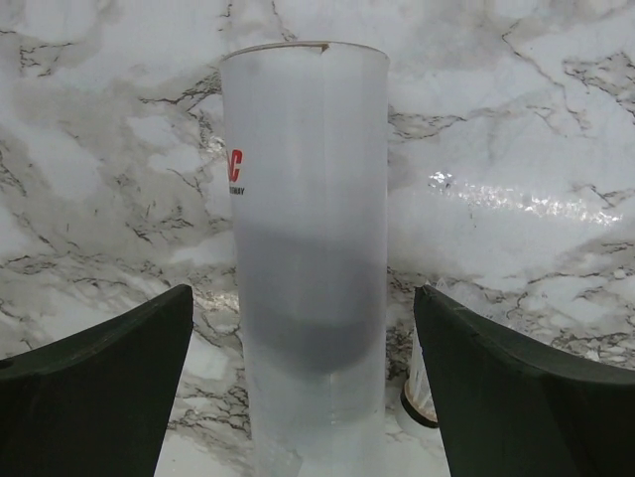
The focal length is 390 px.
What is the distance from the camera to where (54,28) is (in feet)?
0.616

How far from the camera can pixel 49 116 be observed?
197mm

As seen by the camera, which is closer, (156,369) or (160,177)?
(156,369)

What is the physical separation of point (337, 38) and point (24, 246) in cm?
20.0

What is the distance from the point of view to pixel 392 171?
19.5 cm

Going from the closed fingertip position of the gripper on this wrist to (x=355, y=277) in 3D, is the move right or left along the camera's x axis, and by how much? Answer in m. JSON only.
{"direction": "right", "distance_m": 0.020}

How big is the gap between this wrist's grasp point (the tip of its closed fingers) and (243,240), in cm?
3.0

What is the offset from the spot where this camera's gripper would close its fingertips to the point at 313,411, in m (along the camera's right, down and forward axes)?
(0.004, 0.047, 0.003)

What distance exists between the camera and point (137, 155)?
0.199 meters

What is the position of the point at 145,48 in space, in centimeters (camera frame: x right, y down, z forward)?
(-8.5, -9.5, 18.8)

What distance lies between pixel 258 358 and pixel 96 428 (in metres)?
0.077

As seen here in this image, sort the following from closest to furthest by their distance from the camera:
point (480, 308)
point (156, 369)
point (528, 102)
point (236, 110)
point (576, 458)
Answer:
point (576, 458) → point (156, 369) → point (236, 110) → point (528, 102) → point (480, 308)

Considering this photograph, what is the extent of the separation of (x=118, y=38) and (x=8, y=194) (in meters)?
0.102

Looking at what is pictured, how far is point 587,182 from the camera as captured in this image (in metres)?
0.192

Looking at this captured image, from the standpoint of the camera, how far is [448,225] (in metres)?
0.199

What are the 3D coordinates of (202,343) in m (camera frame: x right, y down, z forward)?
(-0.066, 0.056, 0.219)

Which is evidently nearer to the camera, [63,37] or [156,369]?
[156,369]

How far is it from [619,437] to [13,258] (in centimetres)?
26.6

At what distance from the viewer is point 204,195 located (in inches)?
7.94

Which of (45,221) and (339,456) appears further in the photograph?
(45,221)

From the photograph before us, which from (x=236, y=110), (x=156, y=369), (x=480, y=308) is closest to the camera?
(x=156, y=369)

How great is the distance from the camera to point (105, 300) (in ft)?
0.710

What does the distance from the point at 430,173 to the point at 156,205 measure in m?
0.142

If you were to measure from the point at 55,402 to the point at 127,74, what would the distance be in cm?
17.2

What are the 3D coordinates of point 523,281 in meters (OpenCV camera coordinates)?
(0.107, 0.020, 0.204)

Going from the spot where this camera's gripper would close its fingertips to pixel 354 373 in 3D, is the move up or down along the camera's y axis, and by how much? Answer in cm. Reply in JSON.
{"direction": "down", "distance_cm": 3.2}

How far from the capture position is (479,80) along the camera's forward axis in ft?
0.606
